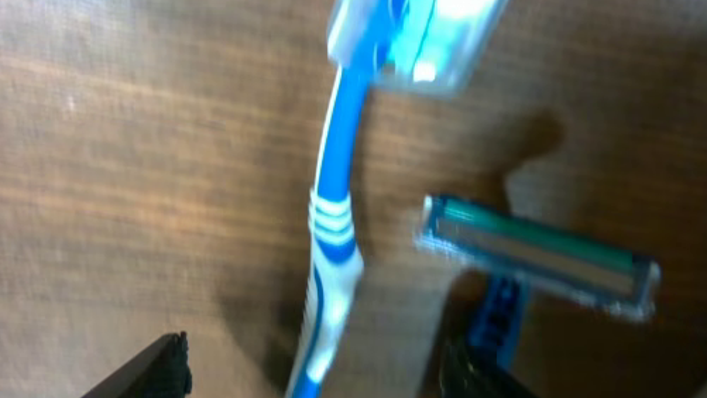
<question>Looking at this photo, what's the depth of point (236, 69)?</question>
<answer>Around 8 cm.</answer>
<question>does the camera sit more than 6 cm from the toothbrush handle @ (337, 244)
Return a boolean.</question>
<answer>True</answer>
<question>Please tell me the depth of the razor @ (536, 257) as seen from the camera.</question>
<answer>9 cm from the camera.</answer>
